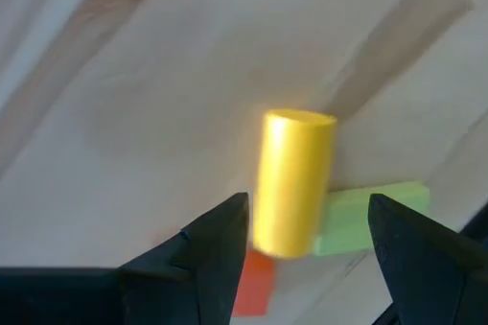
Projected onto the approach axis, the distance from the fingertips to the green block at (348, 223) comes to 4.2 centimeters.
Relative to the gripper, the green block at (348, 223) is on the right.
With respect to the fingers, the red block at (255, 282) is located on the left.
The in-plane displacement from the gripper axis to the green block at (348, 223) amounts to 2.2 centimeters right and 3.2 centimeters down.
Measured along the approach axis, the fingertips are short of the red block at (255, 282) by 2.9 centimeters.
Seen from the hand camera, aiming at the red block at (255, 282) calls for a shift down.
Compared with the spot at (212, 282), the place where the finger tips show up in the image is higher.
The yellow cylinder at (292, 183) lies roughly 2.1 centimeters from the fingertips.
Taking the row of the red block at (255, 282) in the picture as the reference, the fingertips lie above it.
